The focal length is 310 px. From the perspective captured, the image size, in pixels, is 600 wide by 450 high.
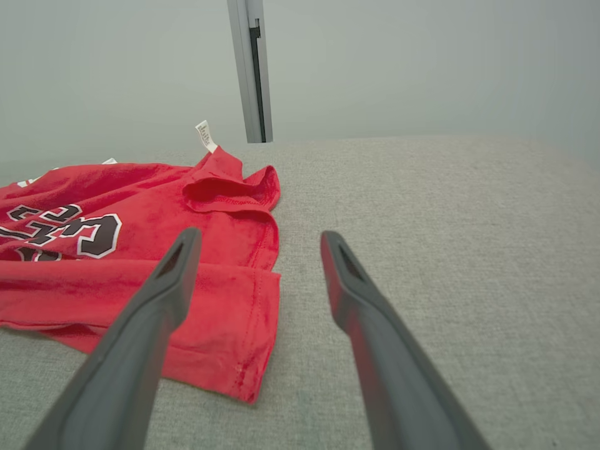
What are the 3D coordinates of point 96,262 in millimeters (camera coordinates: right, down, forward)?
(-132, 24, 184)

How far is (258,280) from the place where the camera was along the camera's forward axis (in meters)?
0.181

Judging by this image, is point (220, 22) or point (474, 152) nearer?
point (474, 152)

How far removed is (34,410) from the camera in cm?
14.9

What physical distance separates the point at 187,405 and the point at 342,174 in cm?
25.2

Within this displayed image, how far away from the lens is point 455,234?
0.250m

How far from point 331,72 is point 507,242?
1.721 feet

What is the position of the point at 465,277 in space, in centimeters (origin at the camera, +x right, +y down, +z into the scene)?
(10.9, 3.5, 21.6)

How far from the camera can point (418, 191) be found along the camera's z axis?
0.984ft

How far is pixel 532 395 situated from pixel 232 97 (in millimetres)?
685

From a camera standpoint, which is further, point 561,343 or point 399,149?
point 399,149

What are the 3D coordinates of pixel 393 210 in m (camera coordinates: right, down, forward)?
(0.080, -0.013, 0.276)

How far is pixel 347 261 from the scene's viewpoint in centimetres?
9.6

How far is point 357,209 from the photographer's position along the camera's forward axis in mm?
276

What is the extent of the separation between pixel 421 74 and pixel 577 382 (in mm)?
621

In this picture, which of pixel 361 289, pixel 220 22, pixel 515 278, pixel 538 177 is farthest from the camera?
pixel 220 22

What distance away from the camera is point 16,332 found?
0.597 feet

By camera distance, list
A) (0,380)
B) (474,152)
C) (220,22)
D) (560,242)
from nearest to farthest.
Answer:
(0,380) → (560,242) → (474,152) → (220,22)

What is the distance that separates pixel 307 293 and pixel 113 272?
125mm

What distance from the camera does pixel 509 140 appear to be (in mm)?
408

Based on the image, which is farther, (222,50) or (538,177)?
(222,50)

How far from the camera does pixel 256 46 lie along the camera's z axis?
0.621 m

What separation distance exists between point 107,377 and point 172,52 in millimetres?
726
